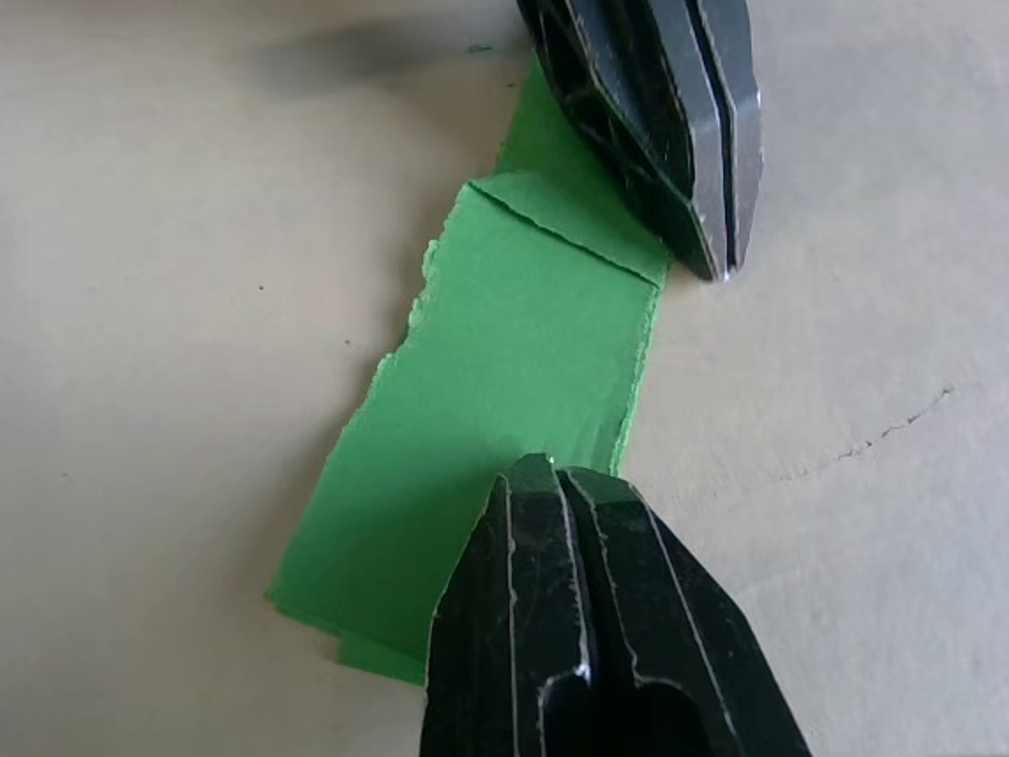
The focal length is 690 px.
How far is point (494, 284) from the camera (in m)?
0.120
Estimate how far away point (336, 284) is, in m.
0.116
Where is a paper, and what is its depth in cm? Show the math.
Location: (478, 424)
Edge pixels: (401, 344), (624, 450)
Apparent size = sqrt((624 - 401)^2 + (450 - 344)^2) = 247 px
Actual size: about 4.0 cm
Distance = focal length * actual size / apparent size = 690 * 4.0 / 247 = 11.2 cm
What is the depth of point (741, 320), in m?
0.119
